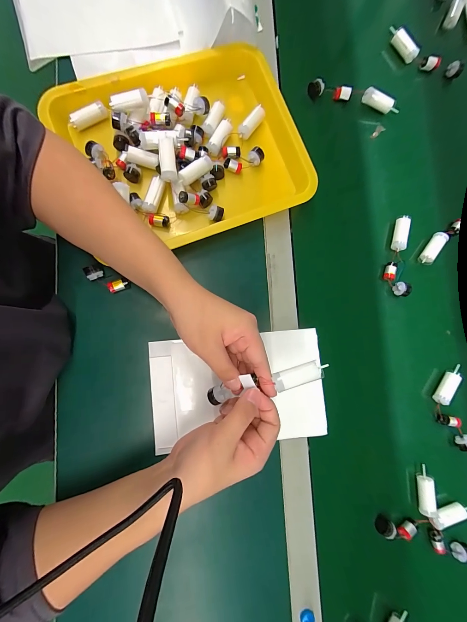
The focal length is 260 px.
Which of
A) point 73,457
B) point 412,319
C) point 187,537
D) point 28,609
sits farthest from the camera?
point 412,319

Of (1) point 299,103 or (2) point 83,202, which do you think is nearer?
(2) point 83,202

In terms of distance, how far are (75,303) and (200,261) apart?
7.05 inches

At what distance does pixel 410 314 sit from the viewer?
1.399ft

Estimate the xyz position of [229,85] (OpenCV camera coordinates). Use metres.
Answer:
(-0.006, -0.355, 0.415)

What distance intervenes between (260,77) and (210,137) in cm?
13.1

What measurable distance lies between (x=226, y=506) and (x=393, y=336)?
0.372 meters

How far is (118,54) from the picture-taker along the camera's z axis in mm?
407

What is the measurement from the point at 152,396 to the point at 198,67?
1.580ft

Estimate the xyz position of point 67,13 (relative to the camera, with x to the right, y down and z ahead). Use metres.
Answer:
(-0.251, -0.451, 0.398)

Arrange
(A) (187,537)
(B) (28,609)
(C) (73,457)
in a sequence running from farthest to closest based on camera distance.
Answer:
(A) (187,537) > (C) (73,457) > (B) (28,609)

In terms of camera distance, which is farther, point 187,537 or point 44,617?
point 187,537

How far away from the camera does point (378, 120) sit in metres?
0.456

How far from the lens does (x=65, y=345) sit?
34.0 centimetres

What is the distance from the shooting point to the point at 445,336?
0.430m

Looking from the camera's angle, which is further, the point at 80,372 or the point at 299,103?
the point at 299,103

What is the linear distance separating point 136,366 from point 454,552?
533 millimetres

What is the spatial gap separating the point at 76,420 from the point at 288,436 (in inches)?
10.99

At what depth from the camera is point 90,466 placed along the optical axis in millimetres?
326

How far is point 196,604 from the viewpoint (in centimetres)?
34.6

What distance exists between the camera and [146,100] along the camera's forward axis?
1.194 feet

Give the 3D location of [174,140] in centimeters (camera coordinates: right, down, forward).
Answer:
(-7.8, -22.5, 34.9)

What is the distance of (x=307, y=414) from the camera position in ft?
1.239
